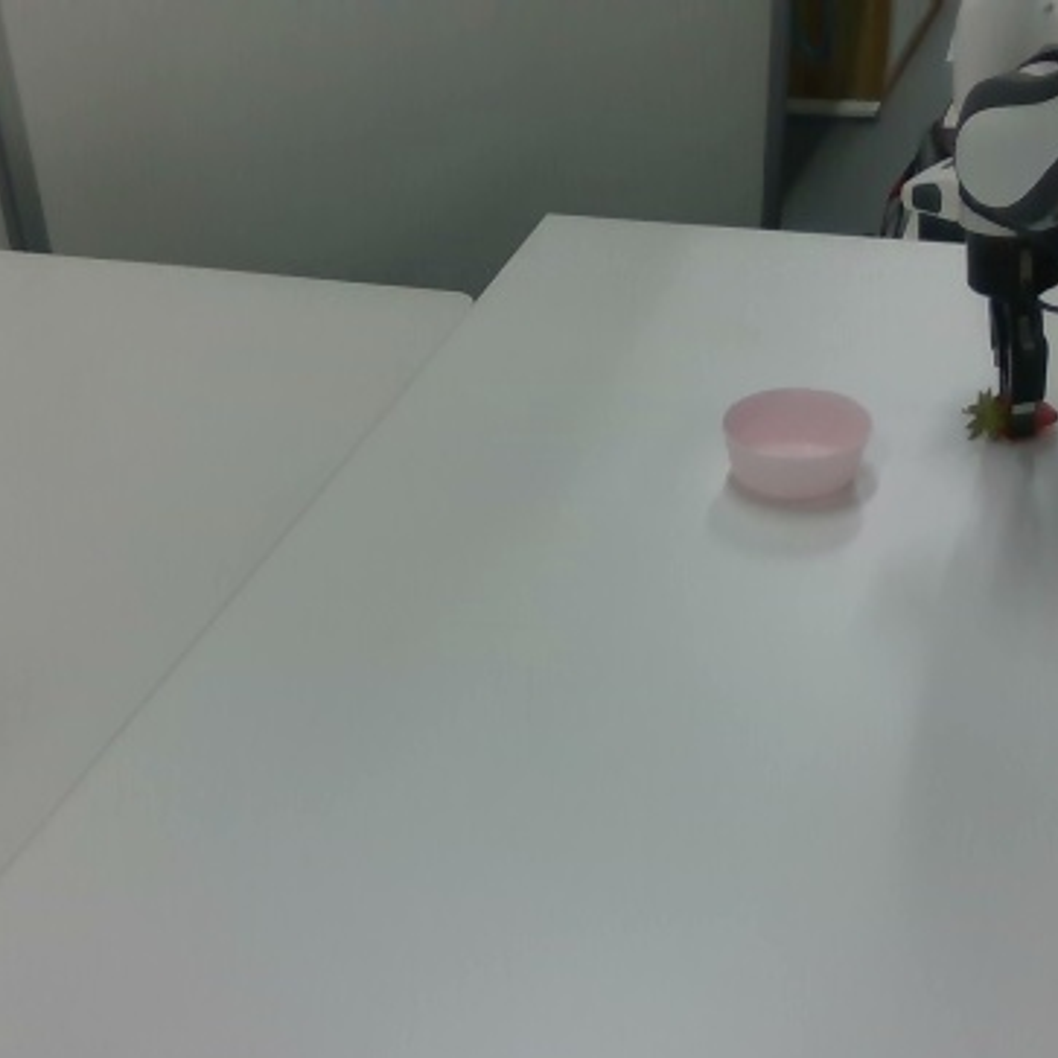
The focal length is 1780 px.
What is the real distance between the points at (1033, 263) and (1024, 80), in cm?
20.3
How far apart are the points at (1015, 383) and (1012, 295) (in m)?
0.067
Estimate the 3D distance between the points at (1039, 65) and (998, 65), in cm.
7.1
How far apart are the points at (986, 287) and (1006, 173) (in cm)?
19.7
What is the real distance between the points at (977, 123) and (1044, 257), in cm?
19.5
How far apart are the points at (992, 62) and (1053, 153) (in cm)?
14.2
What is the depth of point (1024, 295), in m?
1.367
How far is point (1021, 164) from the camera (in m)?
1.179
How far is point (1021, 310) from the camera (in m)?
1.375
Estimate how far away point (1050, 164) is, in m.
1.168
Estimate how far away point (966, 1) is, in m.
1.269
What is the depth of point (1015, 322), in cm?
137.8
